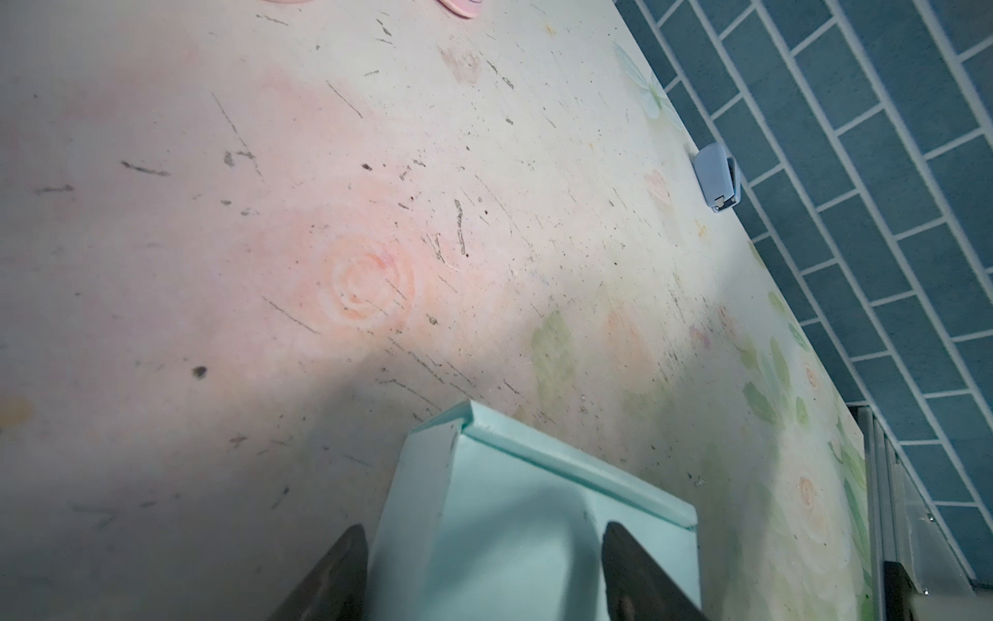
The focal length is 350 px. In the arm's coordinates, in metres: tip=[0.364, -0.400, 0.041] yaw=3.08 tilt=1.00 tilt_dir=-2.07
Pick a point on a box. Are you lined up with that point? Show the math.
Box: pixel (510, 549)
Spot straight below the gripper: (480, 541)
Error right in the picture ≈ -0.002 m
Error up in the picture ≈ 0.000 m
Picture right, in the arm's axes = (cos(yaw), sin(yaw)) = (cos(3.08), sin(3.08)) = (-0.998, 0.062)
Picture up, in the arm's axes = (-sin(yaw), cos(yaw)) = (-0.062, -0.998)
Move = error right × picture right + error up × picture up = -0.002 × (-0.998, 0.062) + 0.000 × (-0.062, -0.998) = (0.002, 0.000) m
New position = tip + move = (0.364, -0.400) + (0.002, 0.000) = (0.366, -0.400) m
Length of the move = √(0.002² + 0.000²) = 0.002 m
Lined up (within 0.02 m)? 0.002 < 0.02, so yes
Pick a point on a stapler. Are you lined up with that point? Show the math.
Stapler: pixel (717, 180)
Spot straight below the gripper: (480, 541)
Error right in the picture ≈ 0.296 m
Error up in the picture ≈ 0.290 m
Picture right, in the arm's axes = (cos(yaw), sin(yaw)) = (cos(3.08), sin(3.08)) = (-0.998, 0.062)
Picture up, in the arm's axes = (-sin(yaw), cos(yaw)) = (-0.062, -0.998)
Move = error right × picture right + error up × picture up = 0.296 × (-0.998, 0.062) + 0.290 × (-0.062, -0.998) = (-0.313, -0.271) m
New position = tip + move = (0.364, -0.400) + (-0.313, -0.271) = (0.051, -0.671) m
Length of the move = √((-0.313)² + (-0.271)²) = 0.414 m
Lined up (within 0.02 m)? 0.414 ≥ 0.02, so no
